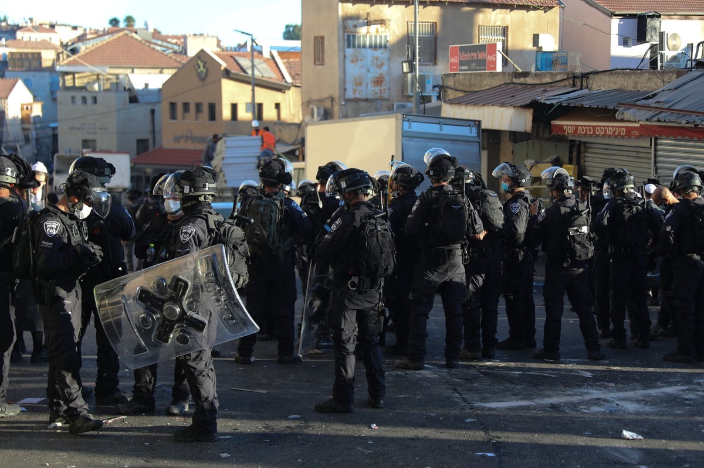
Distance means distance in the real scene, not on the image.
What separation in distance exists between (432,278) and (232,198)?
18.8m

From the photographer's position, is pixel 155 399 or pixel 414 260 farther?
pixel 414 260

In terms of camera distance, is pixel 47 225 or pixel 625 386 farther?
pixel 625 386

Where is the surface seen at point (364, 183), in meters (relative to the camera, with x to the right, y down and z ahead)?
(0.09, -0.40, 6.28)

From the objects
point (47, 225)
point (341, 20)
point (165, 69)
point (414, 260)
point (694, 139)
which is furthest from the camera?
point (165, 69)

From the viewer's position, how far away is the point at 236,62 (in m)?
50.4

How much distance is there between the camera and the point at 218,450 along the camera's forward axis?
5438 mm

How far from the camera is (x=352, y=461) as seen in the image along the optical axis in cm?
522

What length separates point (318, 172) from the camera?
363 inches

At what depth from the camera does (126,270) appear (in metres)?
6.53

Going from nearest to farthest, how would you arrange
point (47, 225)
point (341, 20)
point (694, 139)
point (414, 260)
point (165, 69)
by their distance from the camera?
point (47, 225) → point (414, 260) → point (694, 139) → point (341, 20) → point (165, 69)

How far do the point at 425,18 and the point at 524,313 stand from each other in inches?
1183

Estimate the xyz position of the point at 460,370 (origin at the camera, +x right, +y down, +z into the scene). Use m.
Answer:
(1.03, 1.30, 7.59)

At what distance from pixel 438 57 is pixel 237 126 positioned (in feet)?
54.5

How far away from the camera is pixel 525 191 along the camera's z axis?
27.5 ft

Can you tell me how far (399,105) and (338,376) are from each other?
27.7 meters

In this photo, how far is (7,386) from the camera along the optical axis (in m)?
6.52

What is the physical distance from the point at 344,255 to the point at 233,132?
143ft

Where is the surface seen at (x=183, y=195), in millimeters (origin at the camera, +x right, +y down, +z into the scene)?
(-1217, -280, 5762)

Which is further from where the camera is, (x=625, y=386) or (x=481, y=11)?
(x=481, y=11)

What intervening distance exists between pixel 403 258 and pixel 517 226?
3.96ft

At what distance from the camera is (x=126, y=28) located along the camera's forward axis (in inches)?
2842

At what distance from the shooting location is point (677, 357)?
777 centimetres
